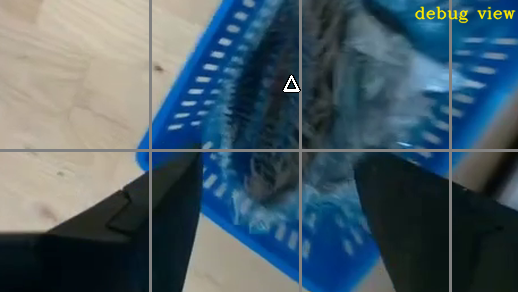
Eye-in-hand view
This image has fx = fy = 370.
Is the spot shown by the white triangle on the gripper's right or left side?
Right
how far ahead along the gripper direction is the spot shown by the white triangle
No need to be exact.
Approx. 3 in
